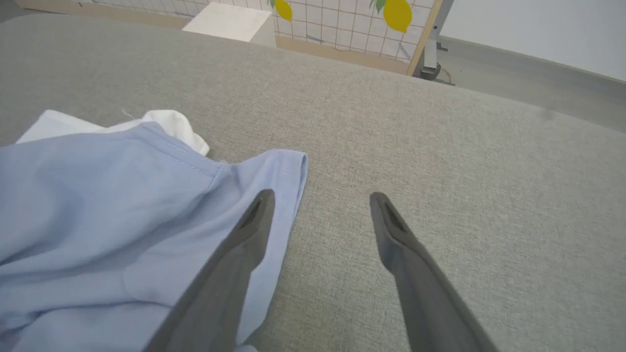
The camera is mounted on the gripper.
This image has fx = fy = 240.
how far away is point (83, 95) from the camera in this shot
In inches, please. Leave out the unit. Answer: 9.8
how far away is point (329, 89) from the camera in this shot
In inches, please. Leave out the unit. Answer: 10.4
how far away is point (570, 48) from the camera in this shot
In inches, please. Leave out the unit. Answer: 28.2
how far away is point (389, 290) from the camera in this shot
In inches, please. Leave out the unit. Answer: 6.3
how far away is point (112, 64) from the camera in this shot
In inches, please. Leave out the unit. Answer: 10.9
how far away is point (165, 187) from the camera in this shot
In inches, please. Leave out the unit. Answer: 6.1
